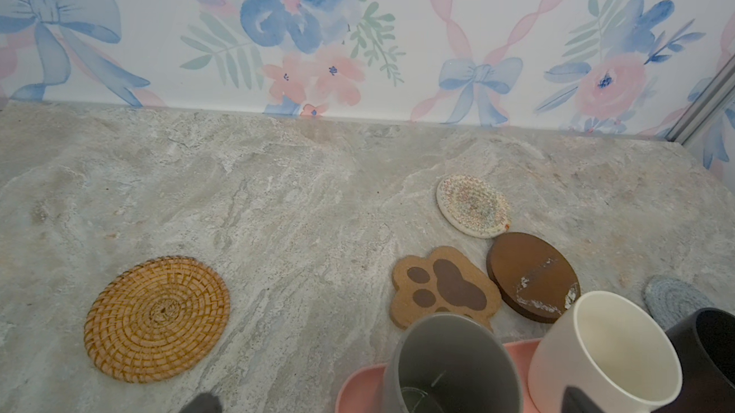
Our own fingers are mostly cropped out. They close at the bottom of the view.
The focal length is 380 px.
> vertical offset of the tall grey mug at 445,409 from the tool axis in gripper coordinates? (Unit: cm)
Down 19.3 cm.
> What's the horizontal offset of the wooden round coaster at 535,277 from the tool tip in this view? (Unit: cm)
Right 16.7 cm.
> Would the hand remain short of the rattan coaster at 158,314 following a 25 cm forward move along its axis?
No.
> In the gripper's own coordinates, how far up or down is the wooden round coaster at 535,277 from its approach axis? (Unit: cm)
Down 17.9 cm.
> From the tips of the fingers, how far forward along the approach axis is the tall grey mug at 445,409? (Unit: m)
About 0.133 m.
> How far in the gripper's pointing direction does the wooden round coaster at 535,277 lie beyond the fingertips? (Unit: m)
About 0.271 m.
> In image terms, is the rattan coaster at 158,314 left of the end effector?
Yes.
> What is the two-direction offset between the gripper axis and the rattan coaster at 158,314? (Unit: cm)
Left 18.8 cm and down 13.8 cm.
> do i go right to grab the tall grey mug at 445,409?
Yes.
